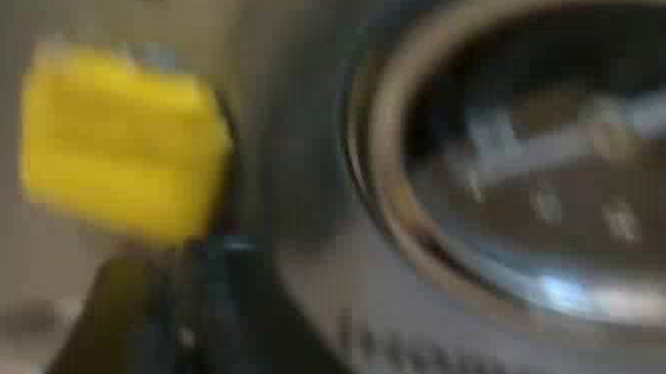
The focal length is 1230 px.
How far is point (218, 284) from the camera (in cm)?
11.0
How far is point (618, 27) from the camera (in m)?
0.107
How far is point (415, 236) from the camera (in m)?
0.126
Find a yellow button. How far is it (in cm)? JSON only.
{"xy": [121, 129], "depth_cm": 12.6}
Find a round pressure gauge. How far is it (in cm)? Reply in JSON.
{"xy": [596, 143], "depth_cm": 11.6}
